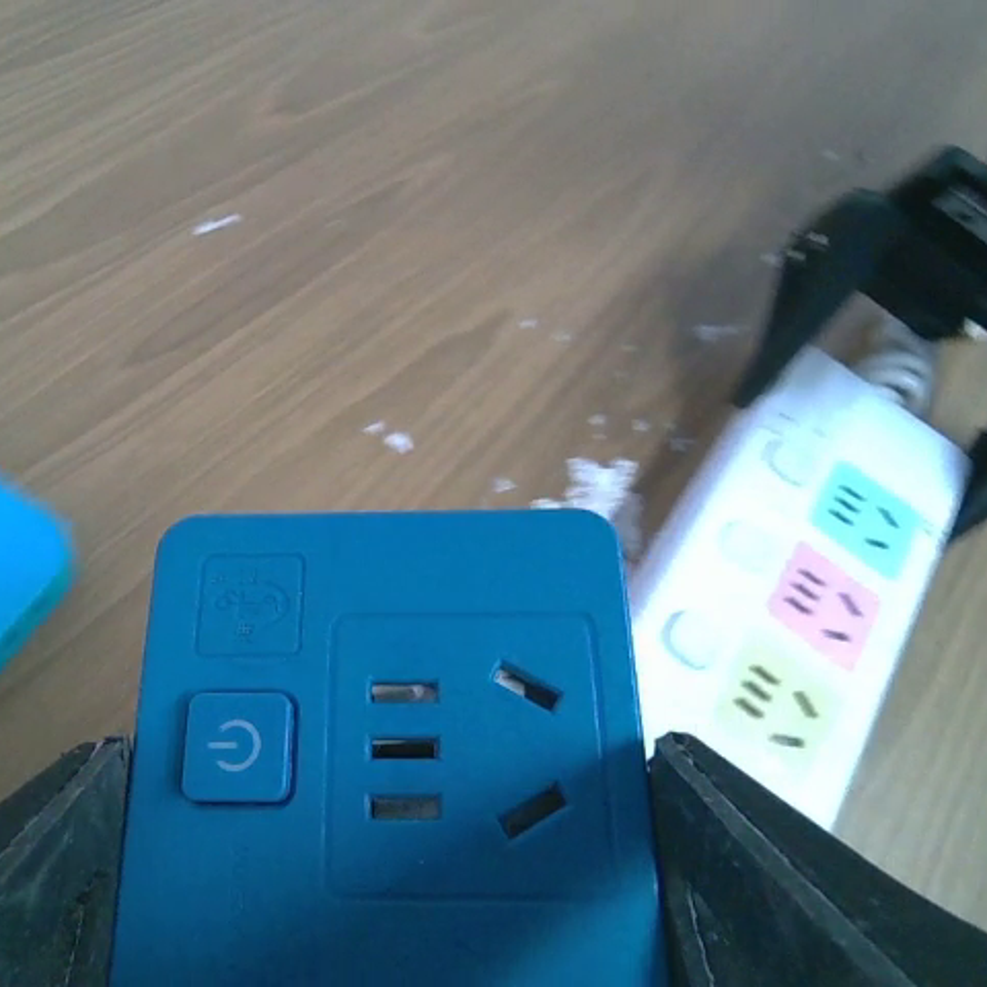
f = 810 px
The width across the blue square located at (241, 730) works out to 1.2 cm.
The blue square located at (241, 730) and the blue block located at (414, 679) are 2.0 cm apart.
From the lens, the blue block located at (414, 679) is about 9.3 cm away.
